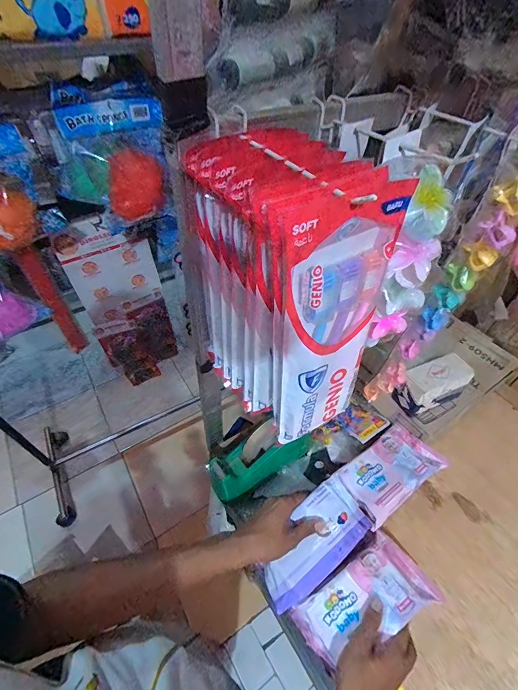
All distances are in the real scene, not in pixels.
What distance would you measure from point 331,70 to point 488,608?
2.449 feet

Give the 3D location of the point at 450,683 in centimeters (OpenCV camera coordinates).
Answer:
(25.5, 45.2, 45.4)

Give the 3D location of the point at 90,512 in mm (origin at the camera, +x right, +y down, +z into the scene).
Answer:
(-695, 693, 1405)

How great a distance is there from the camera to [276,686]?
101.5cm

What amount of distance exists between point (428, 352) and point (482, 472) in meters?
0.265

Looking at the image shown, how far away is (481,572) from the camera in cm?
53.8

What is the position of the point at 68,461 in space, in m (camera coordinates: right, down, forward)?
(-0.767, 0.468, 1.371)

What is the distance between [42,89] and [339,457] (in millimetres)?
866

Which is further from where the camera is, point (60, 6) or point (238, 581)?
point (238, 581)

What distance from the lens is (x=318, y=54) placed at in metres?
0.334

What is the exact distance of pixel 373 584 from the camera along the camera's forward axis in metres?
0.468

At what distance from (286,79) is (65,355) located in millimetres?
1758

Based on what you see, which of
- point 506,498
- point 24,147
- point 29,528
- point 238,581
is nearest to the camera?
point 24,147

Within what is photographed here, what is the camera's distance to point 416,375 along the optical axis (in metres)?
0.570

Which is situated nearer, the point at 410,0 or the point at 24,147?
the point at 410,0

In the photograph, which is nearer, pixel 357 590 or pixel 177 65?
pixel 177 65

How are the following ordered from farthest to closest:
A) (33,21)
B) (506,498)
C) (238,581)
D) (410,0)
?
(238,581) → (506,498) → (33,21) → (410,0)

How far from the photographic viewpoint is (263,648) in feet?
3.506

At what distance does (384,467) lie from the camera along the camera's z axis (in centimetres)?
57.4

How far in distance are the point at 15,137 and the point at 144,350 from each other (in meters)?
0.633

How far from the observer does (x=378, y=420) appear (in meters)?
0.654

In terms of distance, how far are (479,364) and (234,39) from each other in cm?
68.7

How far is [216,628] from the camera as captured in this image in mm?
1100
